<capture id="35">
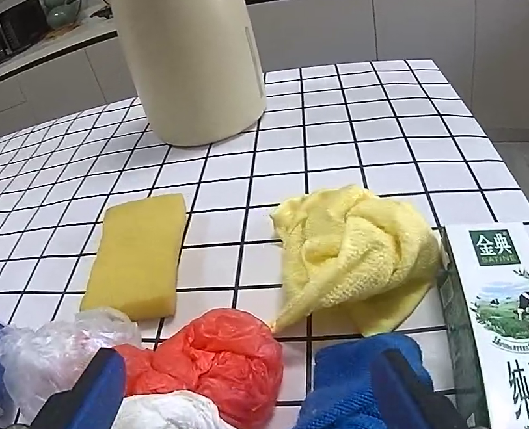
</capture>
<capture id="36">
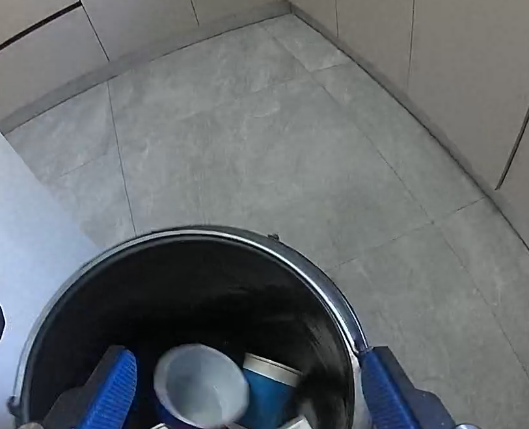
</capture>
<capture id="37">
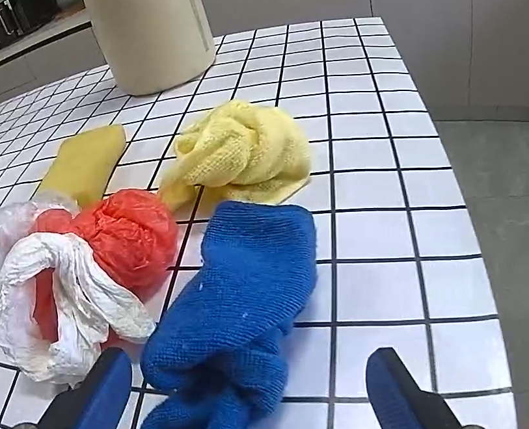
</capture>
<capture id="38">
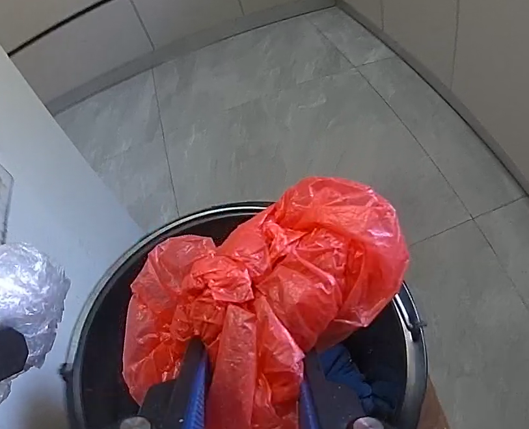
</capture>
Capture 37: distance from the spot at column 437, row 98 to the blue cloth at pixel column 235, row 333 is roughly 1827 mm
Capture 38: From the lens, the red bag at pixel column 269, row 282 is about 103 mm away.
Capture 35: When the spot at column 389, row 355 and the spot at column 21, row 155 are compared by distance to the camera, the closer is the spot at column 389, row 355.
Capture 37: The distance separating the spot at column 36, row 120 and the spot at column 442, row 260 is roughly 528 mm.
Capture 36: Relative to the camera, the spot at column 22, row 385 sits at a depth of 224 mm.
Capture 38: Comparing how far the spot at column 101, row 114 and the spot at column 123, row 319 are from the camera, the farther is the spot at column 101, row 114.
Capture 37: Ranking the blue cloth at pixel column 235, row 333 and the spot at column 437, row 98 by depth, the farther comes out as the spot at column 437, row 98.
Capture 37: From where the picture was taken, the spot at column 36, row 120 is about 485 mm away.
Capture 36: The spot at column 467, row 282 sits 907 mm from the camera.
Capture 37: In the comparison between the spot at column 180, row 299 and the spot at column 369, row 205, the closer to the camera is the spot at column 180, row 299.
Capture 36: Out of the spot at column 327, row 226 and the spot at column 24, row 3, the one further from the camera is the spot at column 24, row 3.
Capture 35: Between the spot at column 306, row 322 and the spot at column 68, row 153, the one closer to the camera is the spot at column 306, row 322.
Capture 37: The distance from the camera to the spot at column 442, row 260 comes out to 197 mm.
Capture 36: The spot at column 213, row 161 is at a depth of 1270 mm.
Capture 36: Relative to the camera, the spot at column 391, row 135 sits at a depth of 1224 mm.
